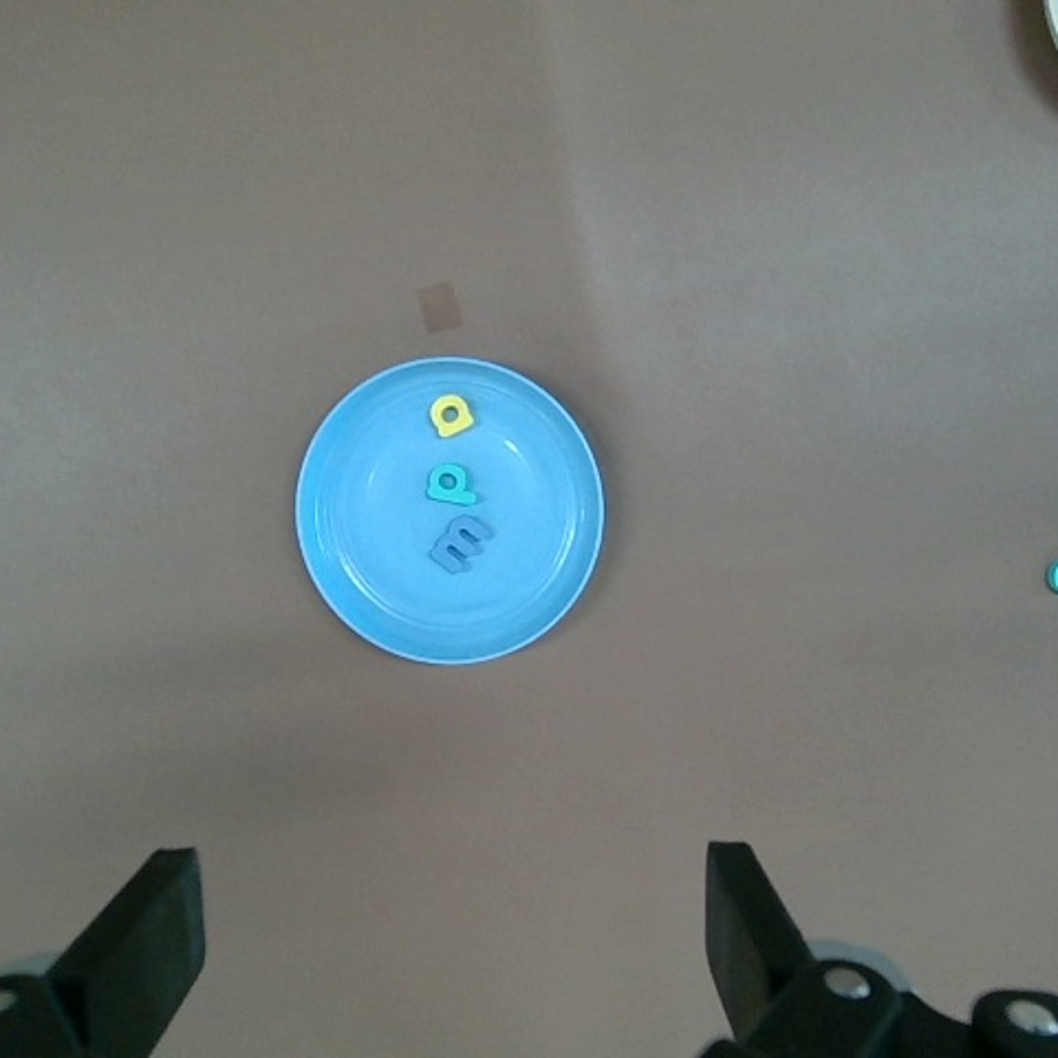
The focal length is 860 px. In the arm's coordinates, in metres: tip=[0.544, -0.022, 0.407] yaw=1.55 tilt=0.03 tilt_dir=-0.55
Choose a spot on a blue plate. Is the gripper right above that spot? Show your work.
Blue plate: pixel (530, 574)
Going straight down, the gripper lands at: (507, 560)
Error right in the image ≈ 0.015 m
Error up in the image ≈ -0.010 m
Image right, in the arm's axes = (cos(yaw), sin(yaw)) = (cos(1.55), sin(1.55)) = (0.021, 1.000)
Image up, in the arm's axes = (-sin(yaw), cos(yaw)) = (-1.000, 0.021)
Move = error right * image right + error up * image up = 0.015 * (0.021, 1.000) + (-0.010) * (-1.000, 0.021) = (0.010, 0.015) m
Goal = tip + move = (0.544, -0.022) + (0.010, 0.015) = (0.554, -0.007) m
Distance to move = sqrt(0.010^2 + 0.015^2) = 0.018 m
Lined up (within 0.02 m)? 0.018 < 0.02, so yes
